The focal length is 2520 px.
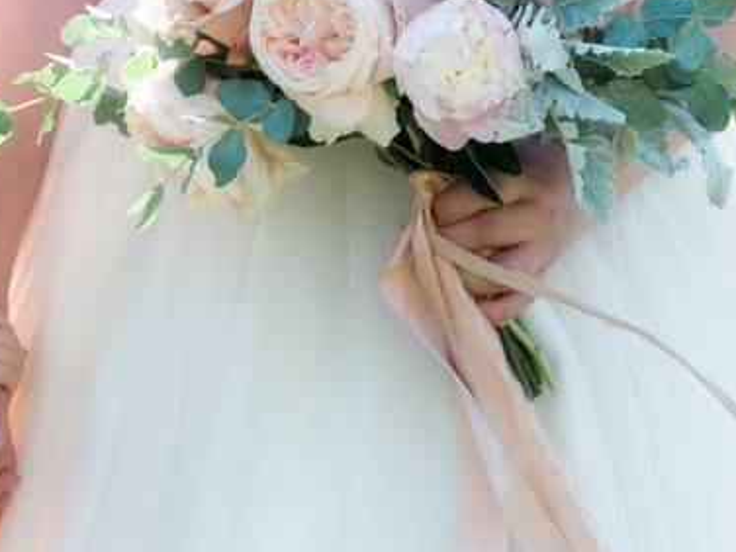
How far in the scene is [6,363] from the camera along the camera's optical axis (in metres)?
2.88

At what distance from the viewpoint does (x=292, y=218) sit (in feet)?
9.23

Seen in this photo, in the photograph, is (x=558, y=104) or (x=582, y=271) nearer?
(x=558, y=104)

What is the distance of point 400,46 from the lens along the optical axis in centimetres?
232

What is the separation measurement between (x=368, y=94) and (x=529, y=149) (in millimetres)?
236

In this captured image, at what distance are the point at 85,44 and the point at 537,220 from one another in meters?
0.57

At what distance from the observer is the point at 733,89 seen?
239cm

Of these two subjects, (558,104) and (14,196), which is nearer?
(558,104)

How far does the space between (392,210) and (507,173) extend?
32cm

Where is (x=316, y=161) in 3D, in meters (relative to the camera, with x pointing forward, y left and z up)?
(2.79, 0.06, 0.13)

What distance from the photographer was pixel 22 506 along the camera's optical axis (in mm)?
2939

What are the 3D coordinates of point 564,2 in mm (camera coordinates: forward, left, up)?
(2362, -183, 255)

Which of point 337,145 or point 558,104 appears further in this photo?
point 337,145

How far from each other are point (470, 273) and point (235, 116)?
33 centimetres

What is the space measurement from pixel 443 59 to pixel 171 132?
0.31 metres

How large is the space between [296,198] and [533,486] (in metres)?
0.45

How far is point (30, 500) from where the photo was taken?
293 centimetres

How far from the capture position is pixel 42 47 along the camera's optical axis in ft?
9.63

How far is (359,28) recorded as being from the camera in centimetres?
230

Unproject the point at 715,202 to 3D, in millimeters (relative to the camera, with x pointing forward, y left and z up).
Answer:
(2472, -337, 71)

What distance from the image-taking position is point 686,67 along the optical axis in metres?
2.36
